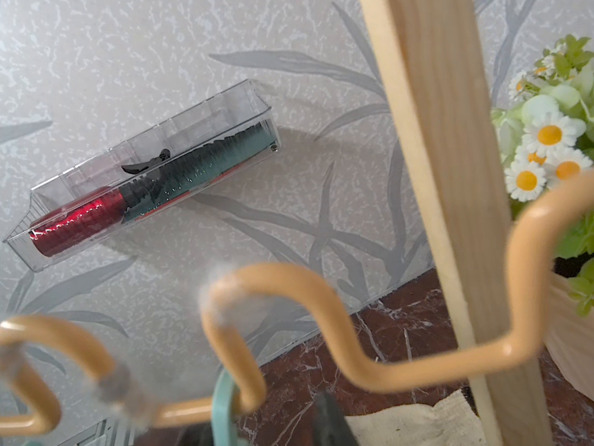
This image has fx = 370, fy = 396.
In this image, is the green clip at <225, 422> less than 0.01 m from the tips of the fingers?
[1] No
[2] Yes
1

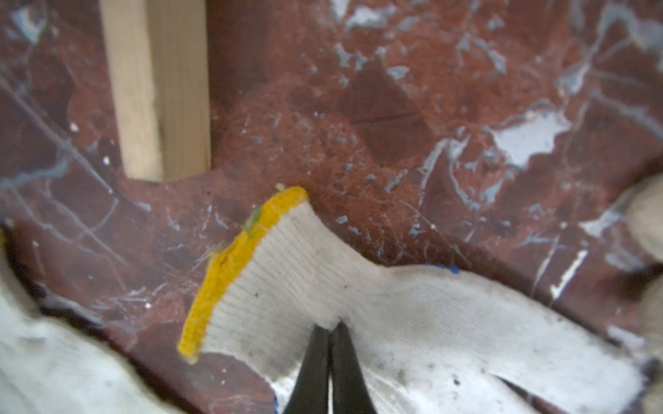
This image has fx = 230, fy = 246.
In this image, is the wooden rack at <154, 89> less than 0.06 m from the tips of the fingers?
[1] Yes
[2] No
2

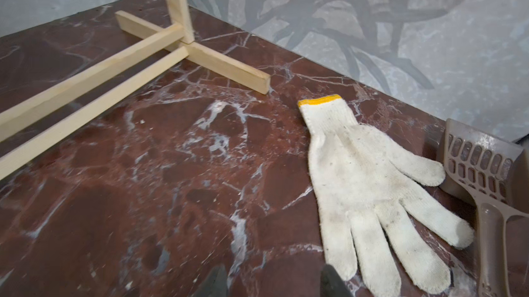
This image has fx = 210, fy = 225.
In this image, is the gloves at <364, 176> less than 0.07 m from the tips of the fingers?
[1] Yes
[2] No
2

